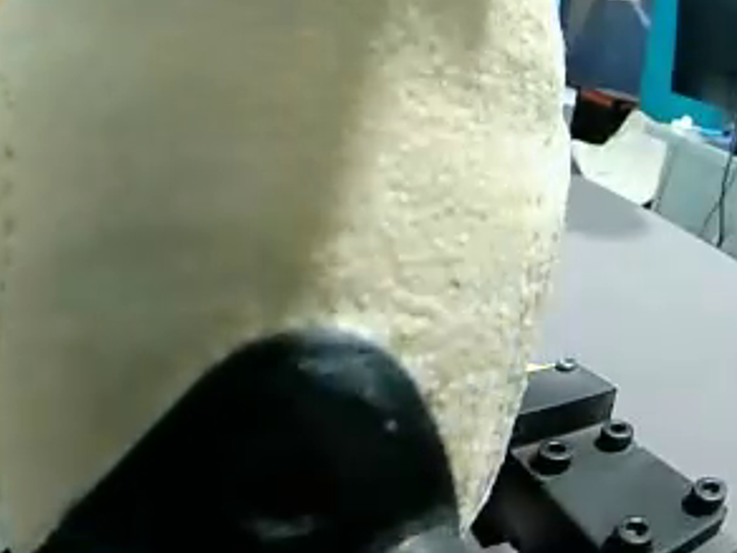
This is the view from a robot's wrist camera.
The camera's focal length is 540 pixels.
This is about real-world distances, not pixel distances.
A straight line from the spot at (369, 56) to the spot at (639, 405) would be 16.7 cm long.
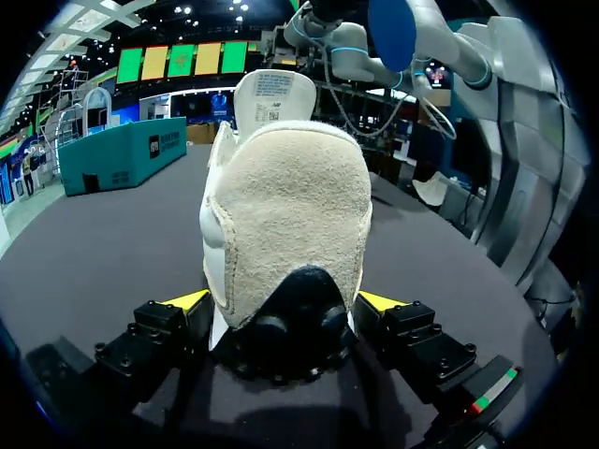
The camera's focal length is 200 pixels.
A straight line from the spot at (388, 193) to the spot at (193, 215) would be 37.9 cm long.
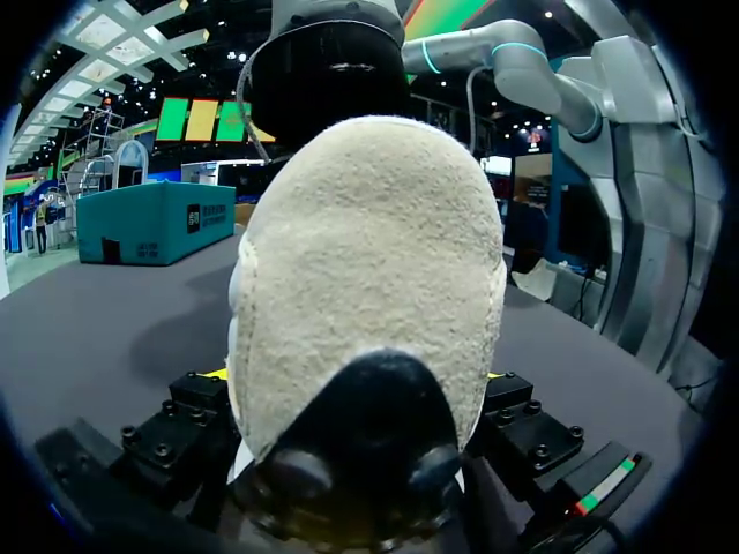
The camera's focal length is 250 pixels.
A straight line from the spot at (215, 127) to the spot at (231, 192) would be 475.1 cm long.
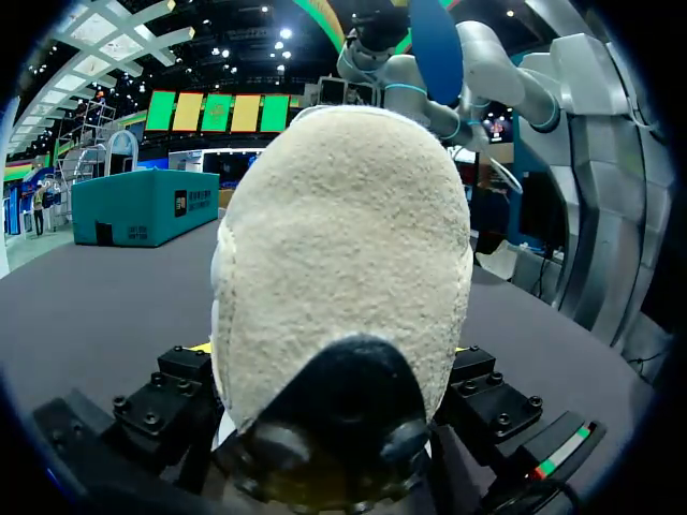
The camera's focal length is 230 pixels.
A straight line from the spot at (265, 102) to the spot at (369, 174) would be 515.3 cm long.
